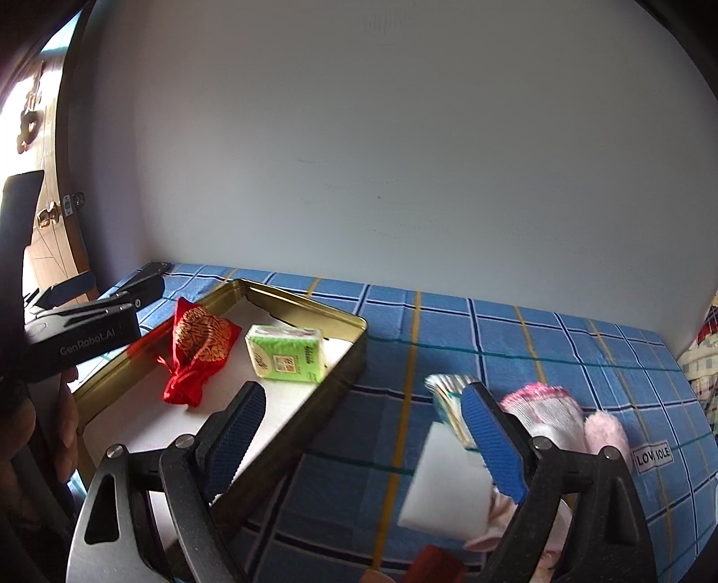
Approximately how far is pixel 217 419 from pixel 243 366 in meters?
0.199

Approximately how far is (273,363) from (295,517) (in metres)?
0.135

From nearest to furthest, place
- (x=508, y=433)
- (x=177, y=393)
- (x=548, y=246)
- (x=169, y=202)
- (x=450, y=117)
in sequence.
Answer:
(x=508, y=433)
(x=177, y=393)
(x=450, y=117)
(x=548, y=246)
(x=169, y=202)

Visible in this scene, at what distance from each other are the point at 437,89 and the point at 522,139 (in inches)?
4.94

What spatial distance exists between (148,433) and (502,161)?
49.8 cm

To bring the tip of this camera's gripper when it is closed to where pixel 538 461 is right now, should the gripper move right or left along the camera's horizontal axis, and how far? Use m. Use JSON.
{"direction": "right", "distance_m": 0.049}

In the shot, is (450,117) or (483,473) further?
(450,117)

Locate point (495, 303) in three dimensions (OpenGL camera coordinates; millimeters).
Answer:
(204, 8, -388)

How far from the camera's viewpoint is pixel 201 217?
1.387ft

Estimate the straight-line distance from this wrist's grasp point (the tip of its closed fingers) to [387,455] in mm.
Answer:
106

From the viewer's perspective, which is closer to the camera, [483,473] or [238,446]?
[238,446]

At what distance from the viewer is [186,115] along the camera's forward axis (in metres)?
0.317

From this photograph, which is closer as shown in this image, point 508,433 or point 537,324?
point 508,433

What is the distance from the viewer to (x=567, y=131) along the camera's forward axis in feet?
0.759

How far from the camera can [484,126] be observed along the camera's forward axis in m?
0.267

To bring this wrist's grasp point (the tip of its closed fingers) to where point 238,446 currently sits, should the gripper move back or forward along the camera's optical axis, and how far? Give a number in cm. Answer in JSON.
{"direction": "back", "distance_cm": 5.1}

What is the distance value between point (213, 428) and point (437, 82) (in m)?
0.393

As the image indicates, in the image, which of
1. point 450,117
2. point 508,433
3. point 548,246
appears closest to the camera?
point 508,433

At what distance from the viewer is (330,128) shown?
0.311 m

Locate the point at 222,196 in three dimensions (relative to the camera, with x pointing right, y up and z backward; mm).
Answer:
(-236, 190, -393)

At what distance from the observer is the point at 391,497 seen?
6.52 inches

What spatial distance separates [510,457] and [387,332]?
263 mm

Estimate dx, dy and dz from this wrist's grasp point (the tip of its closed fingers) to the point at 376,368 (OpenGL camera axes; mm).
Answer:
(13, -25, -150)

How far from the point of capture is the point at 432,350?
30.4 centimetres

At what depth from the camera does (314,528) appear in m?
0.142

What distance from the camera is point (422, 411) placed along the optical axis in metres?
0.234

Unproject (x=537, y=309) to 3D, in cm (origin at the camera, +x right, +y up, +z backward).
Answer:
(28.2, -0.1, -38.1)
